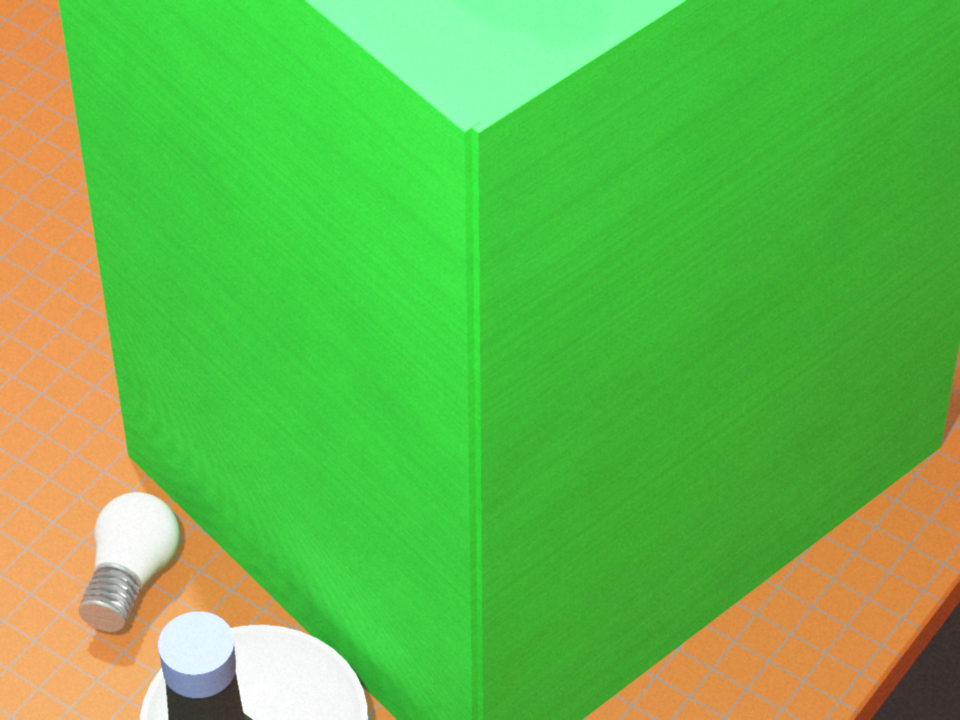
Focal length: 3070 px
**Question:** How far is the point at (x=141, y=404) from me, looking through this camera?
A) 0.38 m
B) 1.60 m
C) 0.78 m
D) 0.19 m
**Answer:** B

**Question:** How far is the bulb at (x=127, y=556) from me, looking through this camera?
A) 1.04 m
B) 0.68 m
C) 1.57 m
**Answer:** C

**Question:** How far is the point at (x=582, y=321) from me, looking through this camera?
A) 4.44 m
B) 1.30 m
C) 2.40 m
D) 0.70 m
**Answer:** B

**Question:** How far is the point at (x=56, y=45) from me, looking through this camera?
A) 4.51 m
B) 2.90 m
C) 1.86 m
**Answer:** C

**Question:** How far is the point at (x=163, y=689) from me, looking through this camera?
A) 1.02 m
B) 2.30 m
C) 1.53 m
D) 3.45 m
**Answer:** C

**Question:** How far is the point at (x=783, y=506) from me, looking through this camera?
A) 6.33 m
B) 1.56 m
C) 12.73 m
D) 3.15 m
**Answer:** B

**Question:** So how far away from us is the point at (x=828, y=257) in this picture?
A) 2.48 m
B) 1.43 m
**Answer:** B

